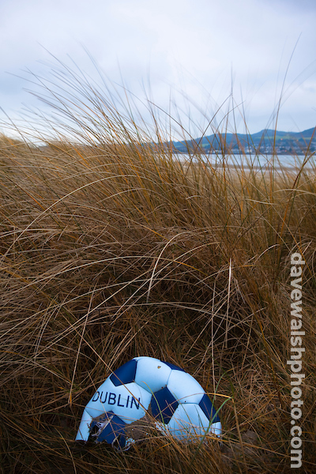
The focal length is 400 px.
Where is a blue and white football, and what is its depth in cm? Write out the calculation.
Pixel: (152, 400)
Opposite edges: (85, 408), (210, 401)
Size in the image = sqrt((210 - 85)**2 + (408 - 401)**2) = 125 px
Physical size ~ 20.0 cm
Depth = focal length * physical size / size in the image = 400 * 20.0 / 125 = 64.0 cm
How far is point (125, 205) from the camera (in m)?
0.87
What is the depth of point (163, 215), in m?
0.90
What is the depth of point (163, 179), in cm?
90.7
